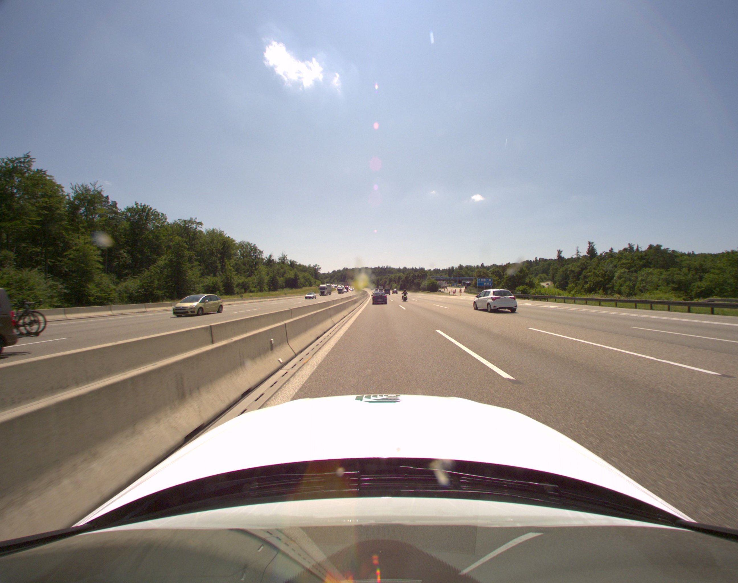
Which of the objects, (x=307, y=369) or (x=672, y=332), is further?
(x=672, y=332)

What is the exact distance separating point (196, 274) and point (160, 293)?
15767 millimetres

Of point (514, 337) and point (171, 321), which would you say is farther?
point (171, 321)

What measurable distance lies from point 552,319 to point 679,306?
1831cm

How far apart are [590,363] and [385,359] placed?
4101 millimetres

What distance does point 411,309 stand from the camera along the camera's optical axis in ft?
69.7

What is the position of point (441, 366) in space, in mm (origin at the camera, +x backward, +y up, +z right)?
(-5445, -1489, 1325)

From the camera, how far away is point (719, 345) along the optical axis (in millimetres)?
6694

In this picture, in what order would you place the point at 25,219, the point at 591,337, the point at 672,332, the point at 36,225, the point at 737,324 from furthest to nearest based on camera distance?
the point at 36,225 → the point at 25,219 → the point at 737,324 → the point at 672,332 → the point at 591,337

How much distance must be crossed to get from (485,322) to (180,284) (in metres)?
75.9

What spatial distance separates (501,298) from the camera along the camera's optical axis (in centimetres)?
1607

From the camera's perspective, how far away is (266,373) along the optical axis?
4917 mm

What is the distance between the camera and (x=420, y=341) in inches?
323

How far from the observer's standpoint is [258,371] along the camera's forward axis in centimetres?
470

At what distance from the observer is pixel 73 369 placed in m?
3.57

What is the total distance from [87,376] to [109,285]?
72.6m

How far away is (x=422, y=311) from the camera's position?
19606 mm

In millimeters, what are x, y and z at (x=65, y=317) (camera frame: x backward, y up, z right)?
(-8643, -858, -9669)

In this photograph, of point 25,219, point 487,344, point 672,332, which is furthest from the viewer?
point 25,219

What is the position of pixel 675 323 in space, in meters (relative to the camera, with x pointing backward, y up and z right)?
(-10.80, -1.31, 11.77)

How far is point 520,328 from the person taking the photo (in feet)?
34.5

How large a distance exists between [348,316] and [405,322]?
521cm

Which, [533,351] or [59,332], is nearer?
[533,351]
